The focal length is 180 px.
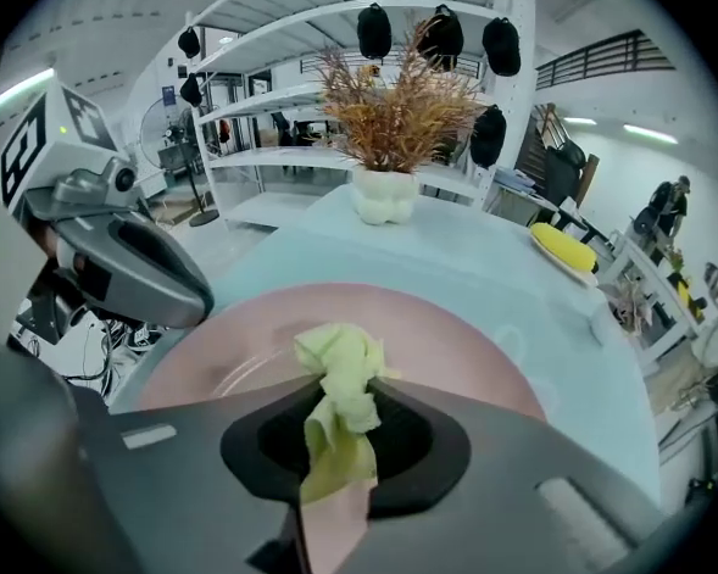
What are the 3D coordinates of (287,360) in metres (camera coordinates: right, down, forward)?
(-0.050, 0.051, 0.118)

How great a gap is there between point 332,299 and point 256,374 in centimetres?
7.6

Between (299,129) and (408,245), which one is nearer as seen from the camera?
(408,245)

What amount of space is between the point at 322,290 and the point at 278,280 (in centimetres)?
7.7

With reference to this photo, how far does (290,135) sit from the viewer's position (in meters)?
1.734

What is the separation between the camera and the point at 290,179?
200.5 centimetres

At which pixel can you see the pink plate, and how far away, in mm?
(458, 347), 117 mm

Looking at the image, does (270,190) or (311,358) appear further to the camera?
(270,190)

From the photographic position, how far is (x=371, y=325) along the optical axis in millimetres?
136

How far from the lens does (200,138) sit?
2.962 ft

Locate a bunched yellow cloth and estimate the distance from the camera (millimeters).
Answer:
(346, 355), 105 millimeters

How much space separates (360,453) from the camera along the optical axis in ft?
0.265

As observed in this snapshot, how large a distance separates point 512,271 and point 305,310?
0.285 meters

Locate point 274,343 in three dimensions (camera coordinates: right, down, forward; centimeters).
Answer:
(-6.0, 4.0, 12.1)

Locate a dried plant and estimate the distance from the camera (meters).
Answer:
(393, 115), 0.158 meters

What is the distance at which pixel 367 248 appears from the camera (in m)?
0.236

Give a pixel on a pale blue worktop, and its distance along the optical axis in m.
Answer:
(484, 254), 0.251 m

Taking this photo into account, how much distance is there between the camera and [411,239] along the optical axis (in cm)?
26.0

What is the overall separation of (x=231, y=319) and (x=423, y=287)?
0.179 m

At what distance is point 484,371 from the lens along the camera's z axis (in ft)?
0.343

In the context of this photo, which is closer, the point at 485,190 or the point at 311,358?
the point at 311,358
